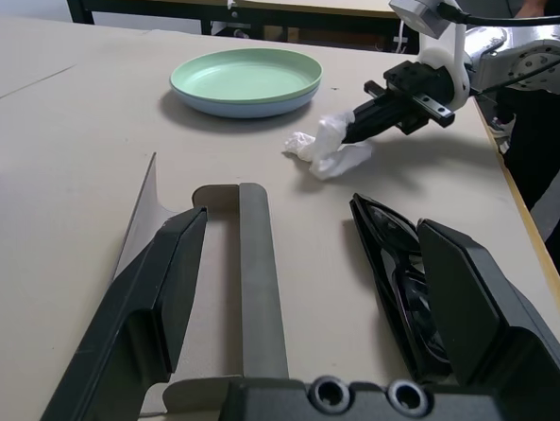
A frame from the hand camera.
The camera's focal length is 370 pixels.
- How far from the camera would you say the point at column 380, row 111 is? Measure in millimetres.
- roughly 358 mm
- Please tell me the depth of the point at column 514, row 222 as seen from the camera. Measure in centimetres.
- roughly 30.3 cm
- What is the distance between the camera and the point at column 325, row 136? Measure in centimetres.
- roughly 33.1 cm
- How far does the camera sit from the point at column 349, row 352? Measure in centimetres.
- roughly 21.1 cm
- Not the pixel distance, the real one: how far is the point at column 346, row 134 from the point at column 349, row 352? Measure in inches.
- roughly 8.0 in
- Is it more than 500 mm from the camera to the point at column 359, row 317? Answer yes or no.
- no
